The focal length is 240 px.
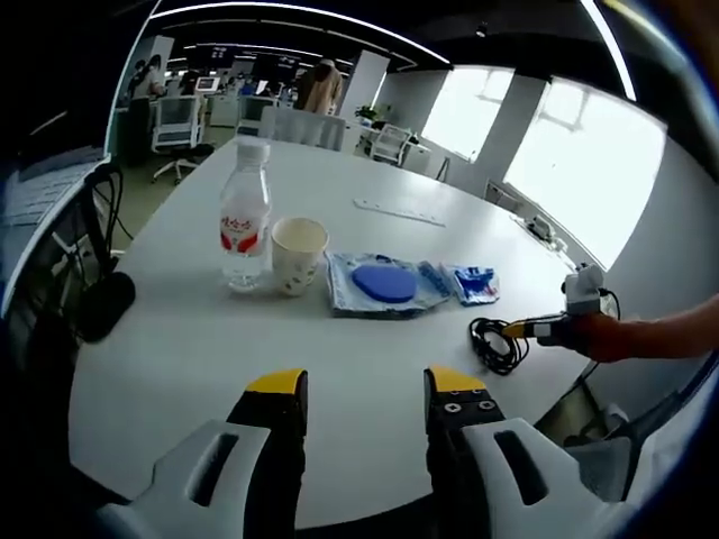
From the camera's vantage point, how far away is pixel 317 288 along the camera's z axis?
312 mm

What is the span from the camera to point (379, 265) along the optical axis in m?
0.38

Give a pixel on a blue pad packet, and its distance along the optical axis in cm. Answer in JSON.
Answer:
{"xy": [380, 284], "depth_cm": 34.1}

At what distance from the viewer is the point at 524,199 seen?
225.8 cm

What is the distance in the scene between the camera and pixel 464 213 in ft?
2.93

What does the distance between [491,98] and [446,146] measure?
3.989ft

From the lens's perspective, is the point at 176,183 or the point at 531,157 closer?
the point at 176,183

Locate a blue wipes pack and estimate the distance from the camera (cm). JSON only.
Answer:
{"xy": [473, 284], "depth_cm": 43.5}

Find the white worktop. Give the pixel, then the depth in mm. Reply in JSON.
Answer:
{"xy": [167, 337], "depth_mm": 174}

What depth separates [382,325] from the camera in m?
0.30

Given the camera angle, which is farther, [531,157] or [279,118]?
[531,157]

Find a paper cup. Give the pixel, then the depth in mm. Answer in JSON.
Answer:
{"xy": [298, 254], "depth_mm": 236}

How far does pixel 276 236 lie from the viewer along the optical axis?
0.818 ft

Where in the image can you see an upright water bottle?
(245,215)

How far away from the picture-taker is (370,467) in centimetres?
15.6

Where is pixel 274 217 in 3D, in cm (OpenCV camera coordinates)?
(-17.1, -9.5, 41.1)

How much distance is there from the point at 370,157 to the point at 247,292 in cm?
331.8

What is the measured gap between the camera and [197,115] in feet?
4.82

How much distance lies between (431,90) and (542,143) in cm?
291.4

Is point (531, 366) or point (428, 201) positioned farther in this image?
point (428, 201)

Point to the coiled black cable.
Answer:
(493, 341)

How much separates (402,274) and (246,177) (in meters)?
0.27

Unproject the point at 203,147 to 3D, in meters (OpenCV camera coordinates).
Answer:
(-1.880, -1.392, 2.000)
